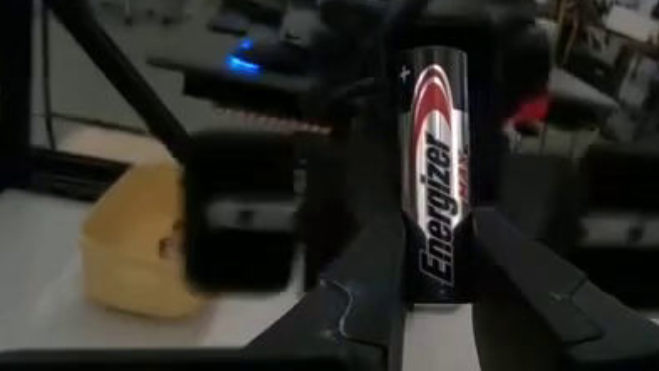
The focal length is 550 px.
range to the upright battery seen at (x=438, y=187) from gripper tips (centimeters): 1.2
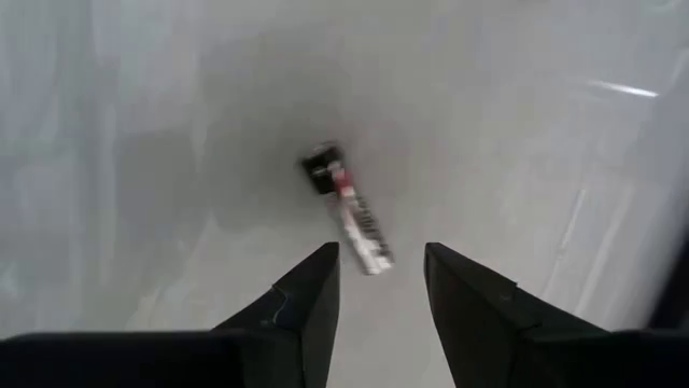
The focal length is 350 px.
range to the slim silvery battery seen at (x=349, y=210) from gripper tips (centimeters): 2.3
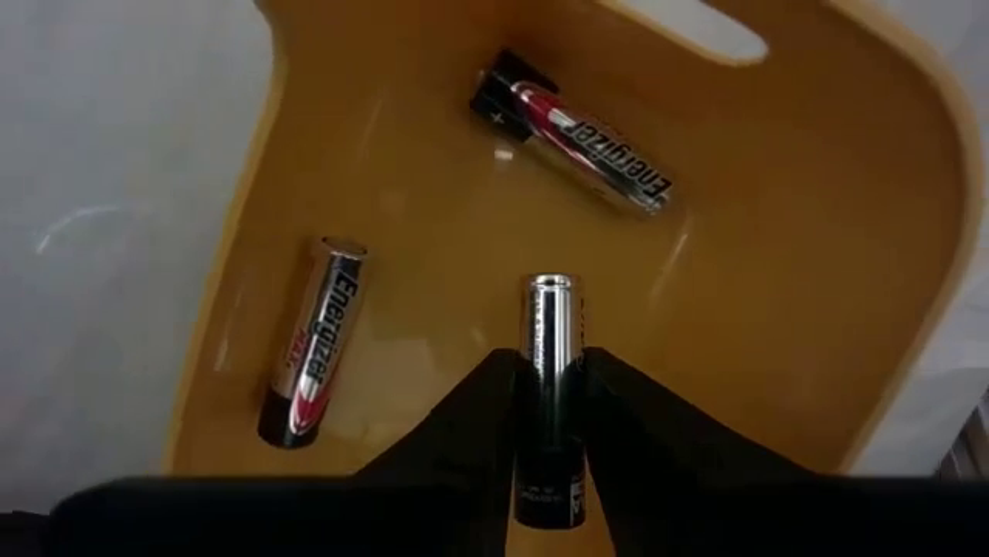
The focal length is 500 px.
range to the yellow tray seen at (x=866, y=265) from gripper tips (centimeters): 6.3
